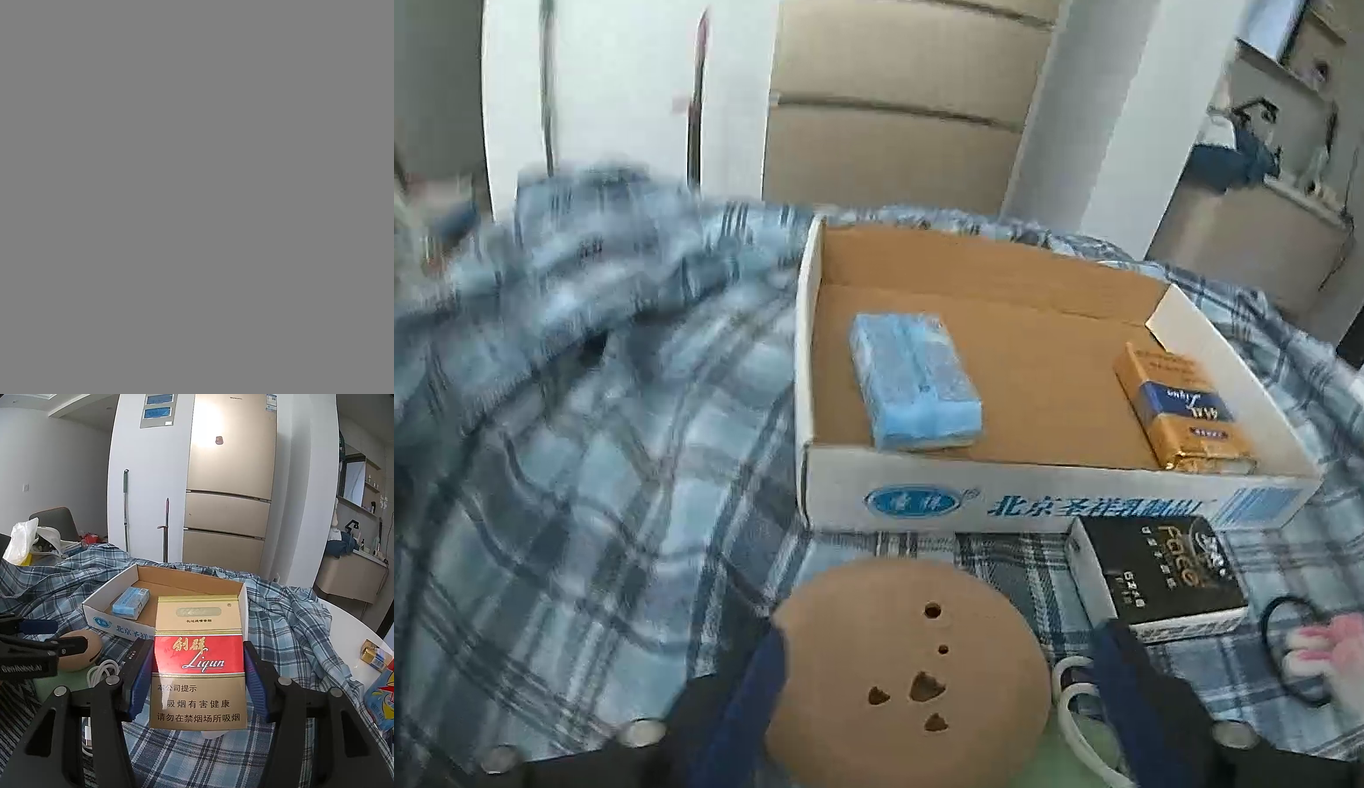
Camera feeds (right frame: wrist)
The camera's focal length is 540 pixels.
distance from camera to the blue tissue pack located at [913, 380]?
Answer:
Roughly 8.4 in.
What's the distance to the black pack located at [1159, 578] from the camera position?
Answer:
Roughly 6.3 in.
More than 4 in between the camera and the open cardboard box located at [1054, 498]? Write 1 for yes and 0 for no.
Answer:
1
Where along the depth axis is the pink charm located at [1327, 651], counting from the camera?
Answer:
Roughly 5.6 in.
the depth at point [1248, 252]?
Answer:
Roughly 51.7 in.
